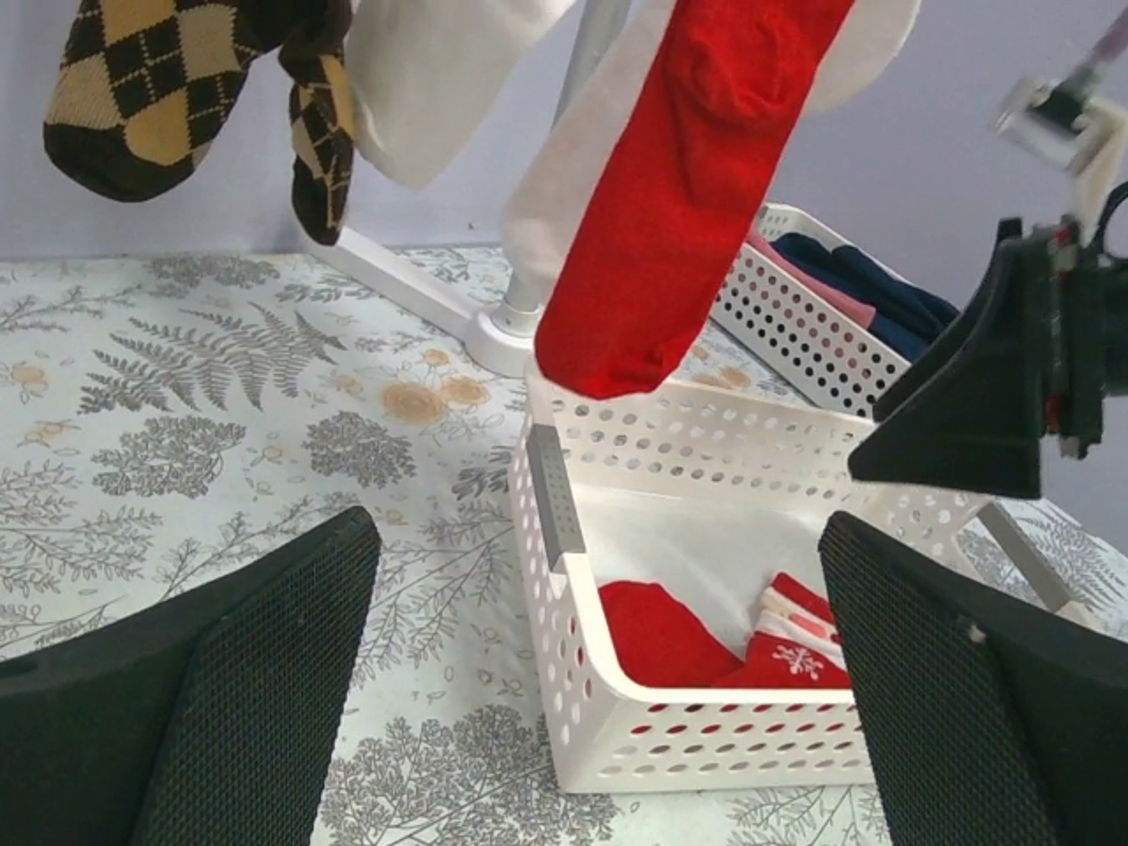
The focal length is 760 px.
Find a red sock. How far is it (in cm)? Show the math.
Position in the image: (690, 168)
Edge pixels: (614, 151), (754, 214)
Apparent size = √((754 − 614)² + (214 − 151)²) = 154 px
Real size ≈ 5.7 cm
Distance = focal length × real size ÷ apparent size = 760 × 5.7 ÷ 154 = 28.1 cm
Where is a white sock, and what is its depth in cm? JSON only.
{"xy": [436, 51], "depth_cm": 35.8}
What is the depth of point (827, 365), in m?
0.655
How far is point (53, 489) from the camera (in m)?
0.329
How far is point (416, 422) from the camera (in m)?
0.458
